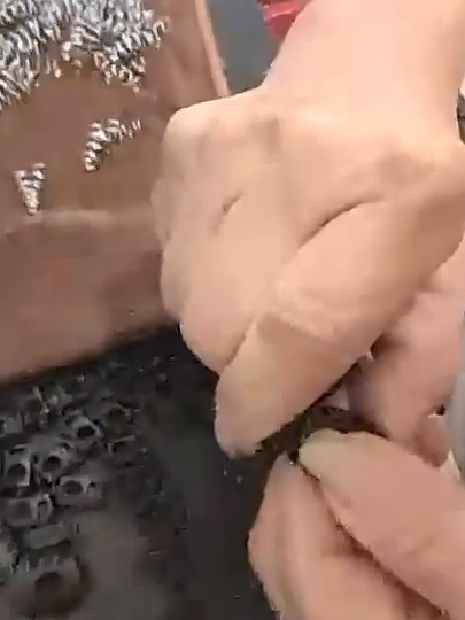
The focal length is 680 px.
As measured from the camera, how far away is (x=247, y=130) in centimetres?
15.4

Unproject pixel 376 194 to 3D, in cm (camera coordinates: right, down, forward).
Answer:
(3.0, -2.5, 14.1)

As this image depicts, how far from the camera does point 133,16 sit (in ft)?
0.94

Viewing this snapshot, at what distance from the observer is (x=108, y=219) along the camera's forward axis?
0.812 ft

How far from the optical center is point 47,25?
285 millimetres

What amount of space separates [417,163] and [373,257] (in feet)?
0.07

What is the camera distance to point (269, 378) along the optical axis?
14.5 centimetres

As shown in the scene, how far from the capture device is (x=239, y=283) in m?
0.15

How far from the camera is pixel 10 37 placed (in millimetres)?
282

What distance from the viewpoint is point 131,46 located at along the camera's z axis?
28.3cm

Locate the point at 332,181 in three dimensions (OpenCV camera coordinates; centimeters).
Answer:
(2.1, -2.8, 14.3)

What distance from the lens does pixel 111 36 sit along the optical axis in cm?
28.4

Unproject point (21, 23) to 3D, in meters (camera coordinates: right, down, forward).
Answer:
(-0.090, -0.123, 0.284)
